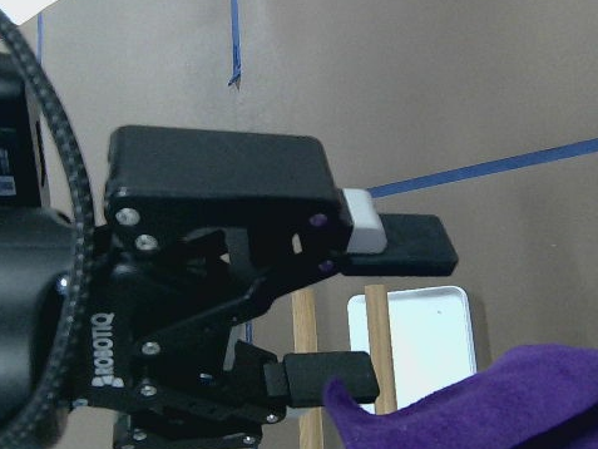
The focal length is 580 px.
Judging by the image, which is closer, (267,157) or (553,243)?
(267,157)

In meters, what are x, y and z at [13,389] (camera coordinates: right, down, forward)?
(-0.066, 0.038, 0.134)

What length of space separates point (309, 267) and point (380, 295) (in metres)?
0.24

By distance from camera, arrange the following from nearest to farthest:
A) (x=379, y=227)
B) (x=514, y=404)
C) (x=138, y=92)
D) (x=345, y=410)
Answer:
(x=379, y=227), (x=345, y=410), (x=514, y=404), (x=138, y=92)

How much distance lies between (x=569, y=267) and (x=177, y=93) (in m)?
0.48

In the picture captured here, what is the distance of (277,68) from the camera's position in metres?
0.61

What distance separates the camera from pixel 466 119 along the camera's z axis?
0.48 metres

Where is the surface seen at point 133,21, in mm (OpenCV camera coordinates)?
(-221, -270, 772)

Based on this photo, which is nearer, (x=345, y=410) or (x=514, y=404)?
(x=345, y=410)

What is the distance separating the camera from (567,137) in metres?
0.43

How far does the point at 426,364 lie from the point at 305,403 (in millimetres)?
289

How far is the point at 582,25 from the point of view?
0.43 m

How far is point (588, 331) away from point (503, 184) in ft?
0.41

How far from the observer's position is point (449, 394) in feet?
0.74

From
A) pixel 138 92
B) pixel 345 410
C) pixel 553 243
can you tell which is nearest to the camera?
pixel 345 410

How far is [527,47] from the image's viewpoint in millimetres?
458

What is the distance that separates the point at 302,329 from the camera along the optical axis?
397 millimetres

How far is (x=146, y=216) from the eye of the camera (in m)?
0.14

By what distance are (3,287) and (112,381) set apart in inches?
1.70

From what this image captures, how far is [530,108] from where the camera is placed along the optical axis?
1.480ft

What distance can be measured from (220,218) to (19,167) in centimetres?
5.4

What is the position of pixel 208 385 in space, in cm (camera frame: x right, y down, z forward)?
(-2.9, 5.2, 18.8)
